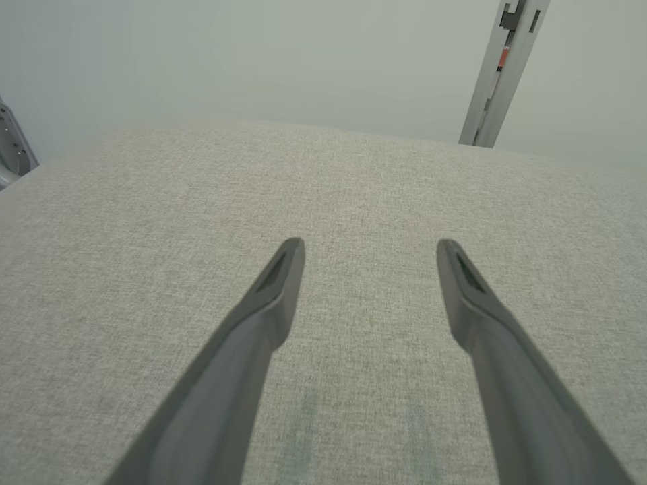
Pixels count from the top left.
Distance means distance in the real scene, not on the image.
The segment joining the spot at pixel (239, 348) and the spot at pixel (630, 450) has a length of 19 centimetres.
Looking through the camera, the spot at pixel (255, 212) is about 25 centimetres away.
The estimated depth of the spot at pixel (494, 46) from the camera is 53 centimetres.
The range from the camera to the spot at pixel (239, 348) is 7 centimetres.
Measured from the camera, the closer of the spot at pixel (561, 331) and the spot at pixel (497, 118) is the spot at pixel (561, 331).
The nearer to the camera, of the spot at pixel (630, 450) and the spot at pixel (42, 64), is the spot at pixel (630, 450).
